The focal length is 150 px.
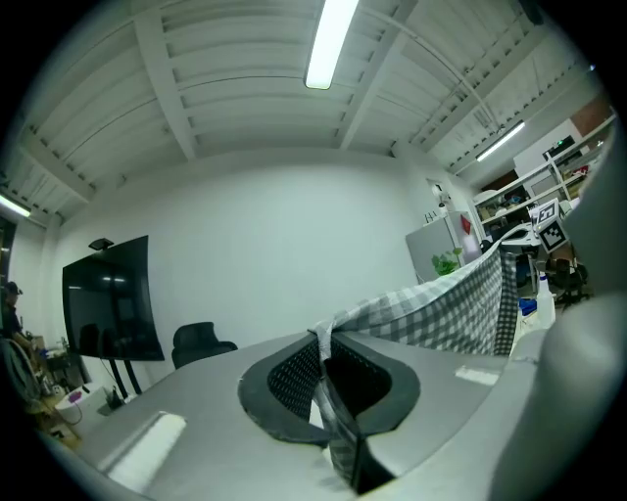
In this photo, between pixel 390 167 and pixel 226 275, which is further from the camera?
pixel 390 167

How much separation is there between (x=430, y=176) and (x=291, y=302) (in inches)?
88.99

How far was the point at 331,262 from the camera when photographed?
3.871 feet

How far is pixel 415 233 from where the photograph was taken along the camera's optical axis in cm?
127.8

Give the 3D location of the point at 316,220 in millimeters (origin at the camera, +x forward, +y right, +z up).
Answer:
(1239, 9, 276)

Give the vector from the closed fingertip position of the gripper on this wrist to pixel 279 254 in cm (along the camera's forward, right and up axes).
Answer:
(99.2, -28.4, 3.7)

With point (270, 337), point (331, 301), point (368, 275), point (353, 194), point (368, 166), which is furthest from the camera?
point (368, 166)

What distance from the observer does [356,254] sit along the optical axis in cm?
124.6

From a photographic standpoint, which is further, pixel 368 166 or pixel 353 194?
pixel 368 166

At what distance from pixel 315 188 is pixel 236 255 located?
917mm

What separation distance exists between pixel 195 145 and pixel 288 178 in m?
1.074

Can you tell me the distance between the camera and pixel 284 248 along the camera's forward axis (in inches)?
44.20

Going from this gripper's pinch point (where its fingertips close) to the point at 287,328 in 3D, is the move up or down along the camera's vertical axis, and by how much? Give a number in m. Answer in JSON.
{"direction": "down", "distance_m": 0.495}

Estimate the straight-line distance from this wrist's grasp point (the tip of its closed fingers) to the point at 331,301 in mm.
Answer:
1054

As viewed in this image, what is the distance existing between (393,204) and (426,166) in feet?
3.048

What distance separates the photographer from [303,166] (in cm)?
135.4

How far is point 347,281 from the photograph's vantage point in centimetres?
117.4

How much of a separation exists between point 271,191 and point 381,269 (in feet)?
3.969

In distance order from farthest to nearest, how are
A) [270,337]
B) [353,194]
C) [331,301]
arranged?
1. [353,194]
2. [331,301]
3. [270,337]

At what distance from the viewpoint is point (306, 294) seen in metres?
1.078

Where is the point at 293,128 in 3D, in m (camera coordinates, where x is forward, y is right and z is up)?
(1.328, -0.247, 1.372)

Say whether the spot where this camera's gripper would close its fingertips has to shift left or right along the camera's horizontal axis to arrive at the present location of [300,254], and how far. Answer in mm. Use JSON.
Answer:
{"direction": "left", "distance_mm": 129}

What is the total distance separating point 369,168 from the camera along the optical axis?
1.568 metres

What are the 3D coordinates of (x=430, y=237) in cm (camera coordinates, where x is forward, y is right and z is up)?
(112.3, 102.9, 14.0)

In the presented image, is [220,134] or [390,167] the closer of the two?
[220,134]

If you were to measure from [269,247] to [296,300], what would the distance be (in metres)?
0.454

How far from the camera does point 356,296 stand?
1.160 metres
